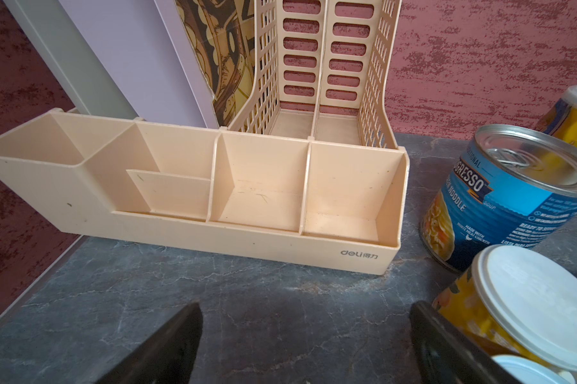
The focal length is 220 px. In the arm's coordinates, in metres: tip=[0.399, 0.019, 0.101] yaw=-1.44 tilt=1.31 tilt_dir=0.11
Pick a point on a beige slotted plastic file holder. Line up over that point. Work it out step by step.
Beige slotted plastic file holder: pixel (259, 195)
Spot straight below the gripper: (297, 366)
Offset right in the picture ≈ -0.044 m
Offset up in the picture ≈ 0.128 m
Picture right, in the arm's axes = (cos(yaw), sin(yaw)) = (cos(-1.44), sin(-1.44)) = (0.130, -0.991)
Picture up, in the arm's axes = (-sin(yaw), cos(yaw)) = (0.991, 0.130)
Move = offset right × picture right + offset up × picture up = -0.044 × (0.130, -0.991) + 0.128 × (0.991, 0.130) = (0.121, 0.060) m
Goal = tip + move = (0.399, 0.019) + (0.121, 0.060) = (0.520, 0.079) m
Length of the move = √(0.121² + 0.060²) = 0.135 m
Lined up before moving (within 0.02 m)? 0.135 ≥ 0.02, so no
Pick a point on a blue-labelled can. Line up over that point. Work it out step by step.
Blue-labelled can: pixel (522, 180)
Spot straight below the gripper: (297, 366)
Offset right in the picture ≈ 0.146 m
Offset up in the picture ≈ 0.076 m
Picture right, in the arm's axes = (cos(yaw), sin(yaw)) = (cos(-1.44), sin(-1.44)) = (0.130, -0.991)
Picture up, in the arm's axes = (-sin(yaw), cos(yaw)) = (0.991, 0.130)
Move = offset right × picture right + offset up × picture up = 0.146 × (0.130, -0.991) + 0.076 × (0.991, 0.130) = (0.094, -0.135) m
Goal = tip + move = (0.399, 0.019) + (0.094, -0.135) = (0.493, -0.116) m
Length of the move = √(0.094² + (-0.135)²) = 0.165 m
Lined up before moving (within 0.02 m)? 0.165 ≥ 0.02, so no
